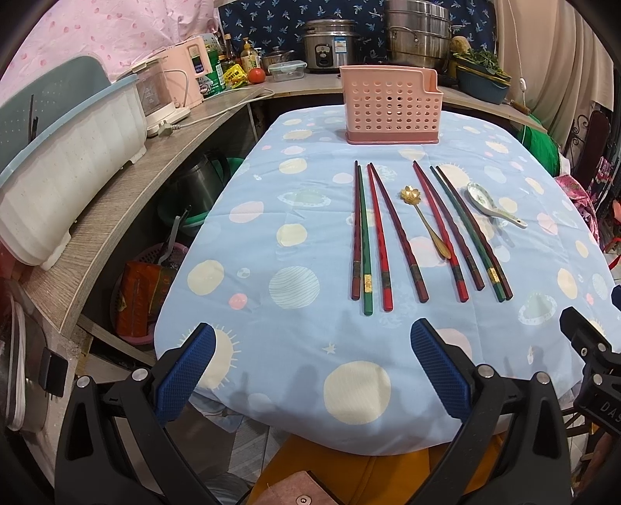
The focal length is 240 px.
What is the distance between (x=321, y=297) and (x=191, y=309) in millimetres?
138

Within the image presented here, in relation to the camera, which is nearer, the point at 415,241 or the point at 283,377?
the point at 283,377

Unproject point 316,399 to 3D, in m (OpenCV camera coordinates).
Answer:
(0.004, 0.115, 0.160)

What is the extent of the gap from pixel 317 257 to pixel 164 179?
10.90 inches

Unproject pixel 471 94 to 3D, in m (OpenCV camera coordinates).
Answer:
(0.605, -0.593, 0.601)

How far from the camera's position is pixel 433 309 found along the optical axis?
19.5 centimetres

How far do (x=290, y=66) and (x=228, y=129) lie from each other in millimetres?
357

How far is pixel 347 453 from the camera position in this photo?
5.87 inches

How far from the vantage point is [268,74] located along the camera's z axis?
91.5cm

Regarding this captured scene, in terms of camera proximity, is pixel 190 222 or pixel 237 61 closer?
pixel 190 222

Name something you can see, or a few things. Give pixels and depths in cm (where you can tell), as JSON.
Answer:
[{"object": "white dish rack", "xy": [65, 171]}, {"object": "rice cooker", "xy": [329, 45]}, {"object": "blue patterned tablecloth", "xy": [271, 233], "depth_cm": 28.1}, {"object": "gold flower spoon", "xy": [425, 219], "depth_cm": 26.7}, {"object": "wooden counter", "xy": [117, 218], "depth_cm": 24.6}, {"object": "white ceramic spoon", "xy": [491, 204], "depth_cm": 26.4}]

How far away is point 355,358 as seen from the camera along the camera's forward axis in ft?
0.587

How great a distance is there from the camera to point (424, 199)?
0.949 feet

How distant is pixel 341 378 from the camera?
16.9 centimetres

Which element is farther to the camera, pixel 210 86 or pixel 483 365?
pixel 210 86

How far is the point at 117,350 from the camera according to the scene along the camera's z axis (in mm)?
270

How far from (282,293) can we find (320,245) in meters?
0.069

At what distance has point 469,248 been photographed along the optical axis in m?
0.231
